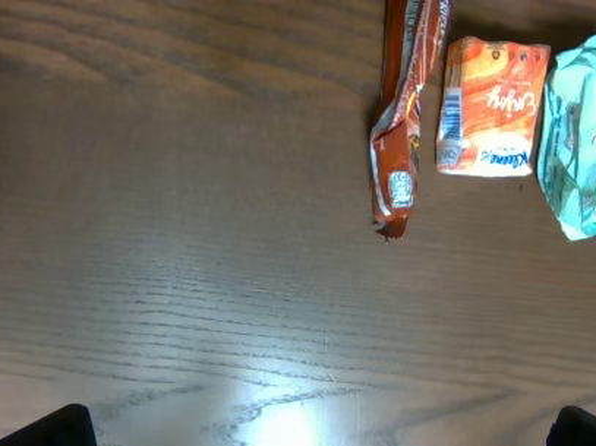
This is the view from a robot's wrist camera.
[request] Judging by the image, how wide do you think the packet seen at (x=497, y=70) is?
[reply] Around 5 cm
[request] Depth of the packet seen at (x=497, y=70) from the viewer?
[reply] Around 26 cm
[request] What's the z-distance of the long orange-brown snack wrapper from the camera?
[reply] Around 24 cm
